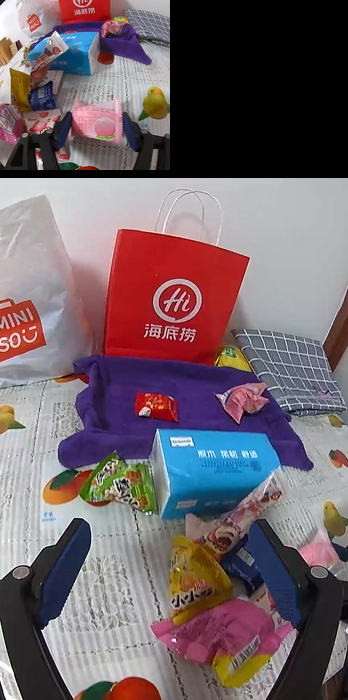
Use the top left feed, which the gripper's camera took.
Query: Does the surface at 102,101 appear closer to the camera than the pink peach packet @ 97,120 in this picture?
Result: no
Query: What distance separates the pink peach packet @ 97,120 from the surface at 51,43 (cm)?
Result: approx. 12.1 cm
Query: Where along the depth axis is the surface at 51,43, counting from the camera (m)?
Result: approx. 0.117 m
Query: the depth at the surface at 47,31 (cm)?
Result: approx. 38.5 cm
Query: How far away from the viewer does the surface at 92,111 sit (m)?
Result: approx. 0.097 m
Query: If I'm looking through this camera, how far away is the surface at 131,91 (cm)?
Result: approx. 13.6 cm
